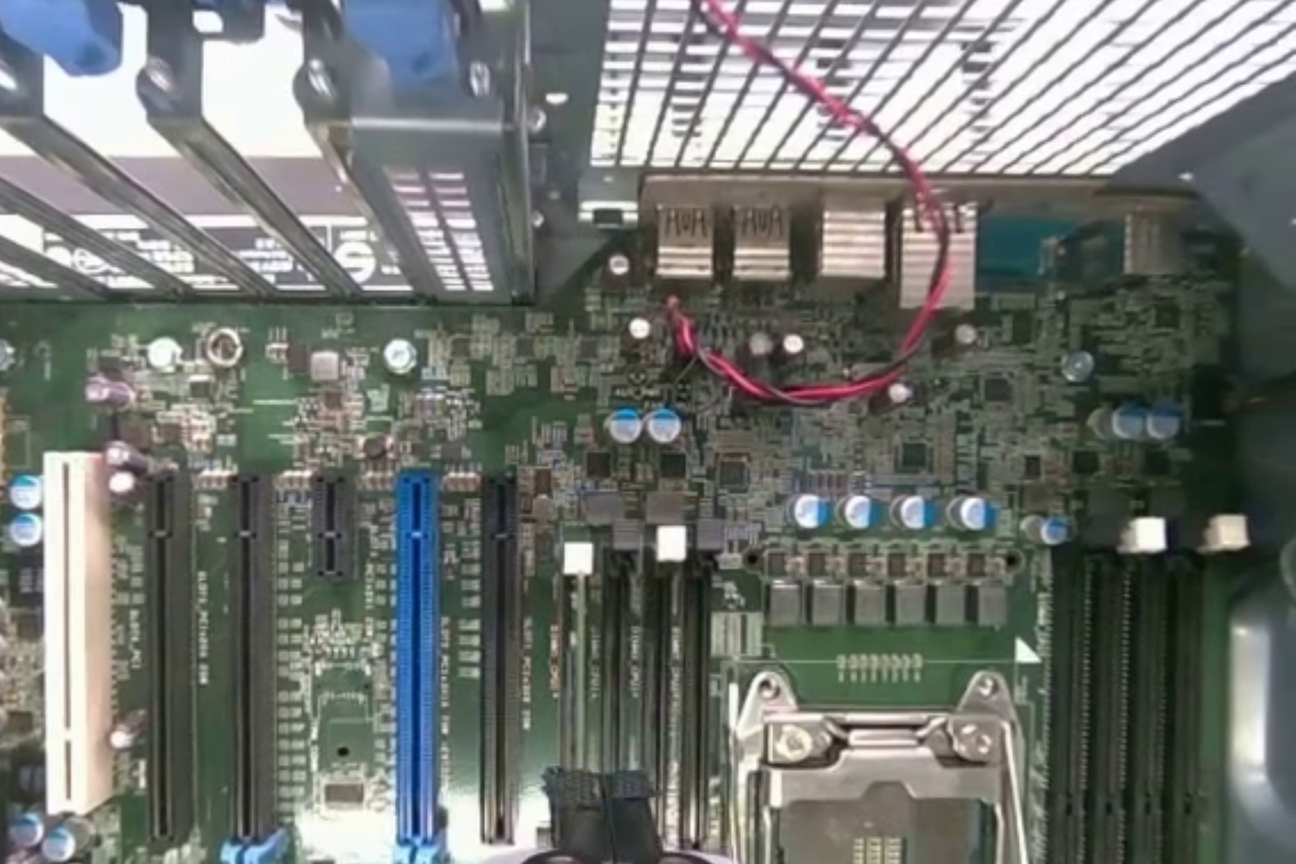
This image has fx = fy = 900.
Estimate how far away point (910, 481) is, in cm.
23.0
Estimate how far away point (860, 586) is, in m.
0.23
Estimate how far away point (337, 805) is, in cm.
22.9
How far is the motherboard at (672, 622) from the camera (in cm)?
23.0
